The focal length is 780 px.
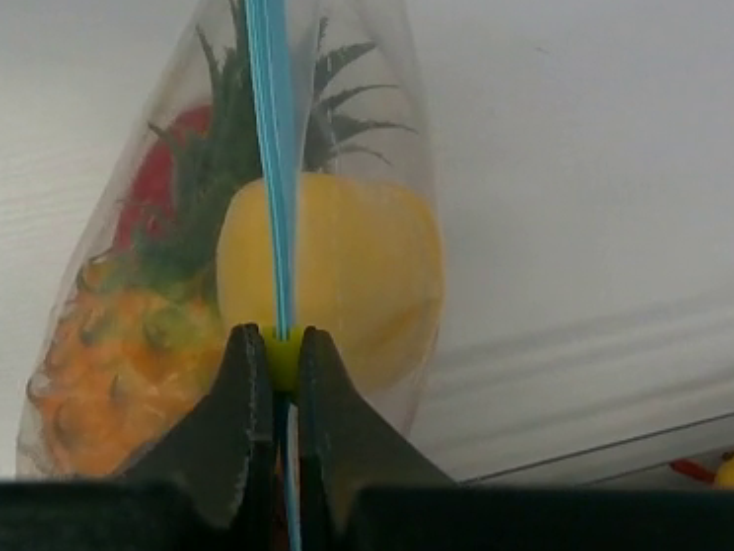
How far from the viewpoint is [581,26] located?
1.504 feet

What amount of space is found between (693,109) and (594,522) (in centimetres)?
47.9

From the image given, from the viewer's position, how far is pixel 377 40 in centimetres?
42.9

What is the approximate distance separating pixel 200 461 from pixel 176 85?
1.134 feet

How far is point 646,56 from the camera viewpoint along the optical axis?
0.464 metres

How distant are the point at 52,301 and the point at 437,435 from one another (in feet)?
0.672

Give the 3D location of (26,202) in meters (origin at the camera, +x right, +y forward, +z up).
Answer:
(-0.172, 0.376, 0.037)

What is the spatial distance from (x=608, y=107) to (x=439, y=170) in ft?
0.363

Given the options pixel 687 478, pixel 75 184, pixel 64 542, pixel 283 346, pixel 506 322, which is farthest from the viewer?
pixel 506 322

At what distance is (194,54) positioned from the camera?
1.319 feet

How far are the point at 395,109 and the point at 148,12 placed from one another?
144mm

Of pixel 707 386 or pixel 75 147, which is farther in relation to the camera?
pixel 707 386

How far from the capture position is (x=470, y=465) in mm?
402

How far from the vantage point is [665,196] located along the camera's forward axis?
1.480 feet

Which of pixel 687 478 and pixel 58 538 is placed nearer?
pixel 58 538

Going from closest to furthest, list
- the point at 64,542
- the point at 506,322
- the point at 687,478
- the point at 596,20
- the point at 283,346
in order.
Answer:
the point at 64,542
the point at 283,346
the point at 687,478
the point at 506,322
the point at 596,20

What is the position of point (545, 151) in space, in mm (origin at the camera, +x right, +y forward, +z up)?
(99, 440, 70)

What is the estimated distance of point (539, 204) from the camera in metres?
0.434

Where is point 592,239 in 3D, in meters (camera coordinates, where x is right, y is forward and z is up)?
(0.123, 0.437, 0.020)

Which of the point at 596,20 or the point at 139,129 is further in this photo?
the point at 596,20

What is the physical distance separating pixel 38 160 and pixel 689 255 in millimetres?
357

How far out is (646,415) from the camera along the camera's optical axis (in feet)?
1.399

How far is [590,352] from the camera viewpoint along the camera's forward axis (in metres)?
0.426
